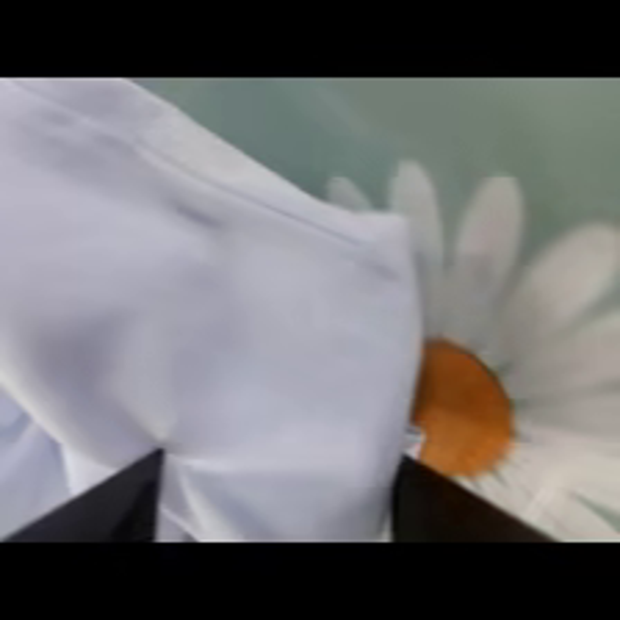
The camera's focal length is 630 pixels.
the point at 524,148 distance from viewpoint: 5.4 inches
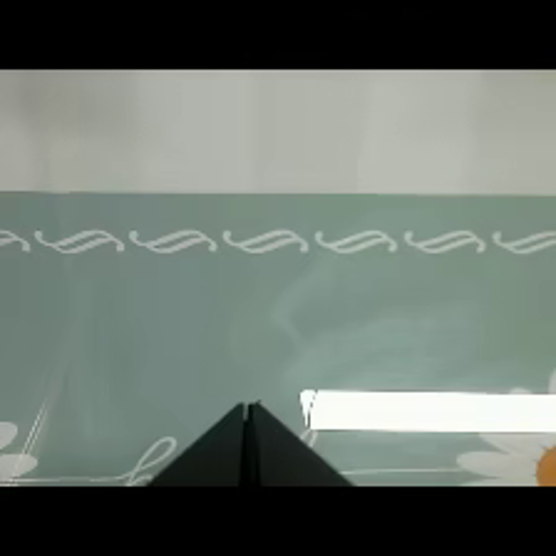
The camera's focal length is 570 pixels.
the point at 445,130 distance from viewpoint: 8.9 inches
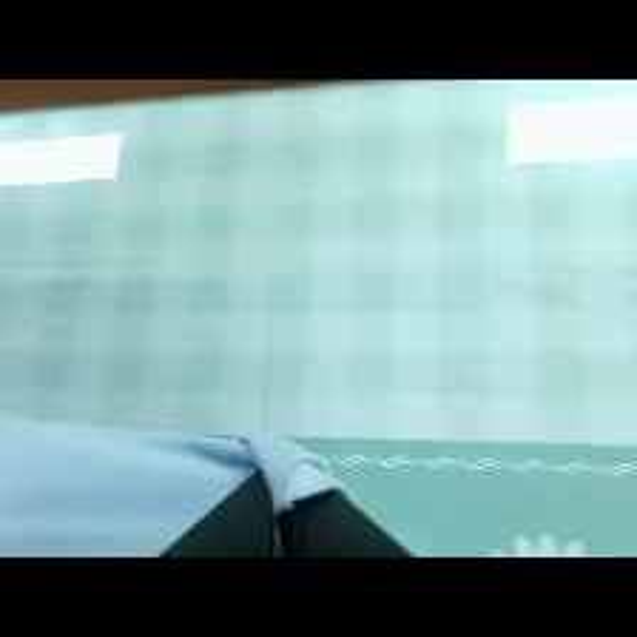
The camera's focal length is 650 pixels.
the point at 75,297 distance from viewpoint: 26.8 inches
